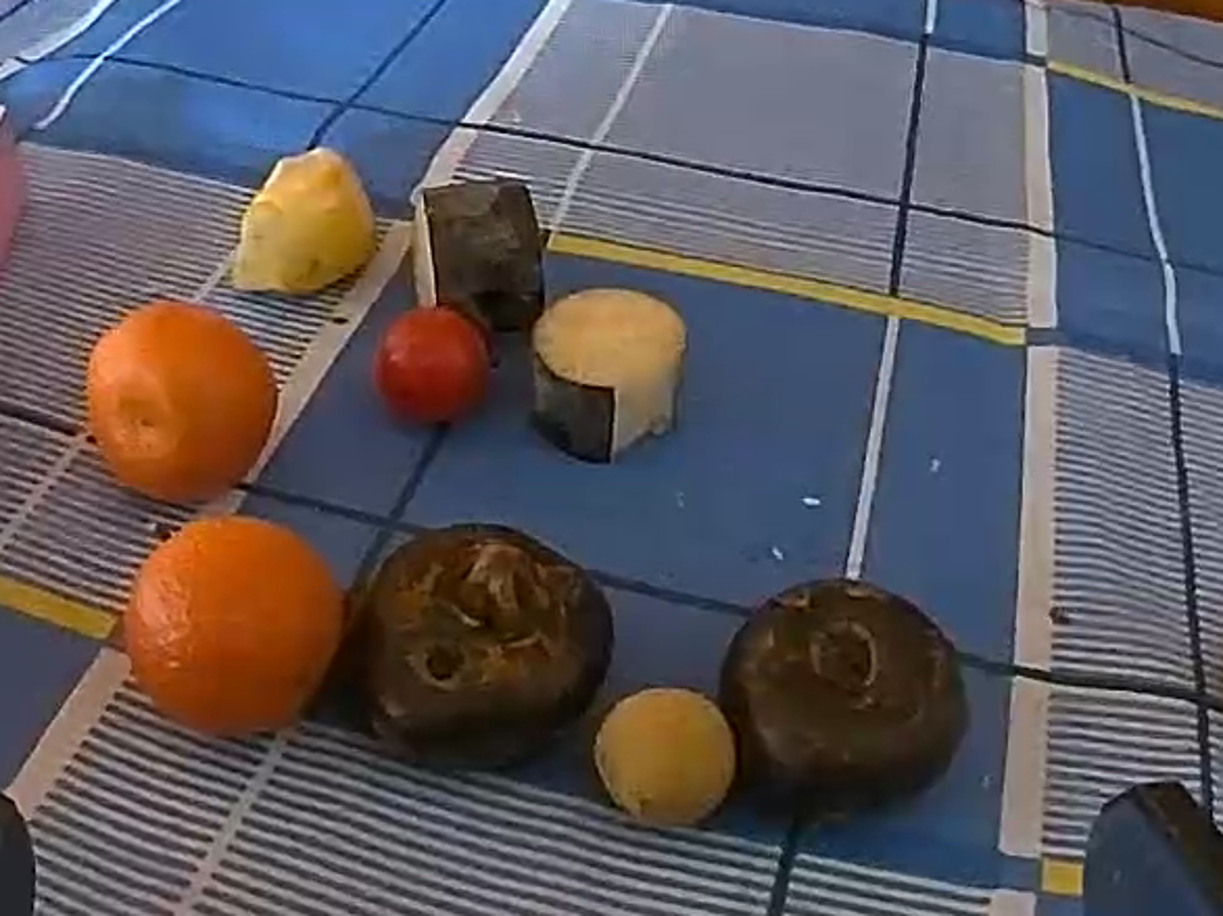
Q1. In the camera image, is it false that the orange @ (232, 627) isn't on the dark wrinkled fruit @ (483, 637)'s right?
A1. no

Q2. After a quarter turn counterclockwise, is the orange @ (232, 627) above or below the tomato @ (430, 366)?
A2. below

